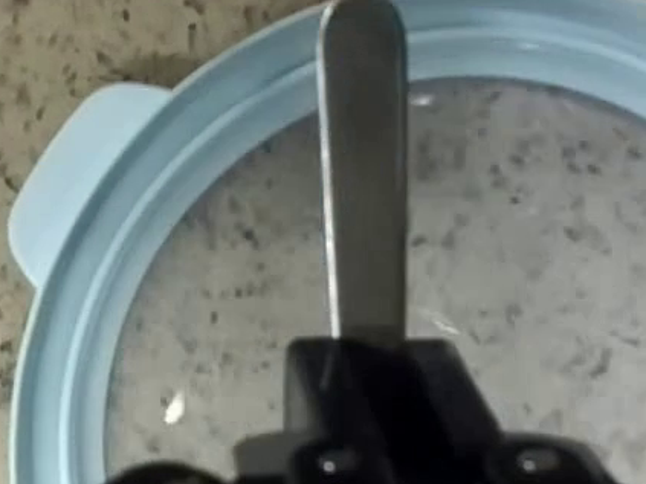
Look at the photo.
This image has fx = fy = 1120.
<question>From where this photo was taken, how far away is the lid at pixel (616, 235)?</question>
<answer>238 millimetres</answer>
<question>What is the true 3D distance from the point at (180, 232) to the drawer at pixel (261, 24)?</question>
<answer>I don't see the drawer anywhere in the frame.</answer>
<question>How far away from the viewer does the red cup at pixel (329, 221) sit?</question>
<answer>I don't see the red cup anywhere in the frame.</answer>
